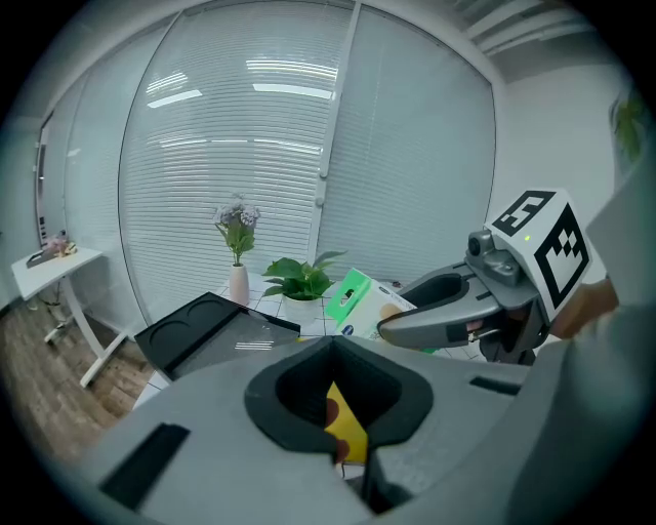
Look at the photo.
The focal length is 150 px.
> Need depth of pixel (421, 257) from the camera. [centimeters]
The range from the camera to pixel (421, 257) is 76.4 centimeters.
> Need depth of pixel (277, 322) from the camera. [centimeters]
The range from the camera to pixel (277, 322) is 30.1 centimeters.
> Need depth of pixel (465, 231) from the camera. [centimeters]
The range from the camera to pixel (465, 231) is 75.8 centimeters.
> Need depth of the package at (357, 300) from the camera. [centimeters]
The range from the camera to the package at (357, 300) is 14.7 centimeters.
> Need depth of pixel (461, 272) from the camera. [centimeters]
The range from the camera to pixel (461, 272) is 13.1 centimeters.
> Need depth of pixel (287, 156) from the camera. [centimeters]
The range from the camera to pixel (287, 156) is 52.2 centimeters.
